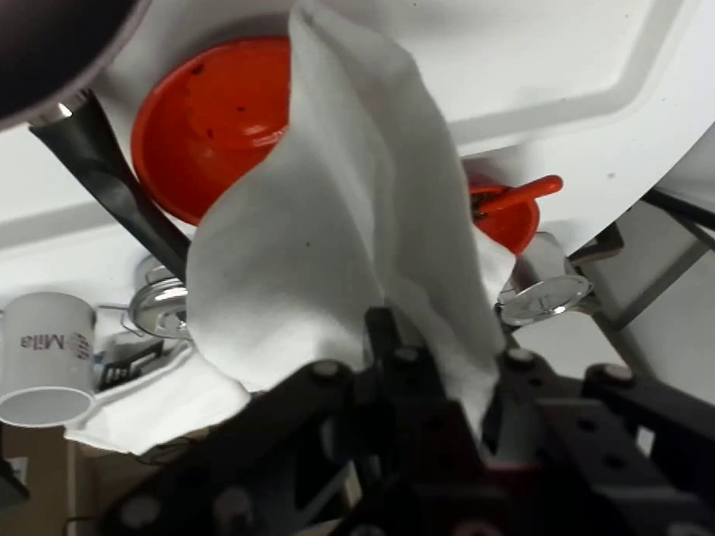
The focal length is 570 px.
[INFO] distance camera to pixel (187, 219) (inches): 15.2
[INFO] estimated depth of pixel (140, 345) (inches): 22.6
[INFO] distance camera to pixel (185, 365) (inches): 22.2
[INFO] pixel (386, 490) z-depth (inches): 3.6
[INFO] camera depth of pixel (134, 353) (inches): 22.6
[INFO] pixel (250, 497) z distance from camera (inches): 3.4
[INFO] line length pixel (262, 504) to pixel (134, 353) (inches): 20.9
